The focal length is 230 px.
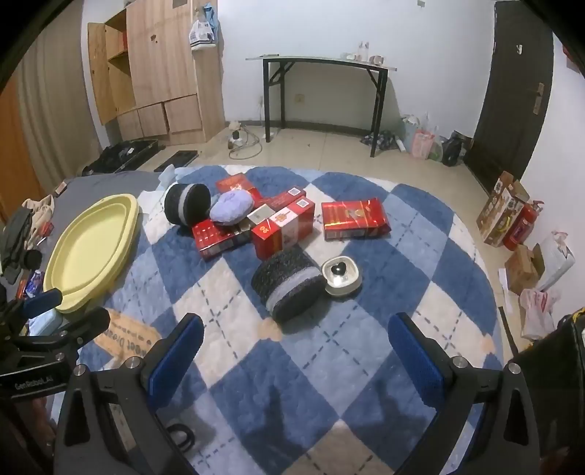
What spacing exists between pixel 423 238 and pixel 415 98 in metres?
1.80

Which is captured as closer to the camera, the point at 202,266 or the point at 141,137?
the point at 202,266

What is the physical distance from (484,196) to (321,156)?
51.06 inches

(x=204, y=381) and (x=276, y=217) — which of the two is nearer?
(x=204, y=381)

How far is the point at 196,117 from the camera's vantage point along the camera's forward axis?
155.3 centimetres

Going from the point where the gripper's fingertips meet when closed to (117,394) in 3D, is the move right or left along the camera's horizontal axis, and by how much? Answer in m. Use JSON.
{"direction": "left", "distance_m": 0.060}

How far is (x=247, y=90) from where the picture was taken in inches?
65.72

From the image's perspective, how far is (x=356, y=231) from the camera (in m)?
0.33

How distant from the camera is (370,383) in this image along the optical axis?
21.9 cm

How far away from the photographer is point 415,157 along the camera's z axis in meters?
1.57

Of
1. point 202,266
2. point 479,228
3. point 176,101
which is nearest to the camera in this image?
point 202,266

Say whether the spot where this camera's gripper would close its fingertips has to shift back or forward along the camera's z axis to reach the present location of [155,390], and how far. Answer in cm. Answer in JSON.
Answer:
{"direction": "back", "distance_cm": 6.8}

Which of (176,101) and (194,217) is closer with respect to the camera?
(194,217)

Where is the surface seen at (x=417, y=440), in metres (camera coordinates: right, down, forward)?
(0.136, 0.201, 0.170)

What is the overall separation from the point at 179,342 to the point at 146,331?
0.26 meters

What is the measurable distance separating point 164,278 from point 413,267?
37.4cm

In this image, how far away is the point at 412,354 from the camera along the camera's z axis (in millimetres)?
87

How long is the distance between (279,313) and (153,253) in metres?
0.26

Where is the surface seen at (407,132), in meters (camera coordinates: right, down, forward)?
(0.902, -1.009, 1.506)

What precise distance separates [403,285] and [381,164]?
1453 mm

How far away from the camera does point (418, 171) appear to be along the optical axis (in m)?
1.43

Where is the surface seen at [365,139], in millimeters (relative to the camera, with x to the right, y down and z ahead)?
(581, -985, 1672)

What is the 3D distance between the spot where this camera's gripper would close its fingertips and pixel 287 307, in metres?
0.12

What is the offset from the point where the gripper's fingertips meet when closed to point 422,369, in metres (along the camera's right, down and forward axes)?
(0.051, 0.009, -0.052)

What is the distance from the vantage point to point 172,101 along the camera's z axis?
4.661 feet

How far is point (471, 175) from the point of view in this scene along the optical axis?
1458mm

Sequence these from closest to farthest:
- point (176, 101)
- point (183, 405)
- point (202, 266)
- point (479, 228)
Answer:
point (183, 405) < point (202, 266) < point (479, 228) < point (176, 101)
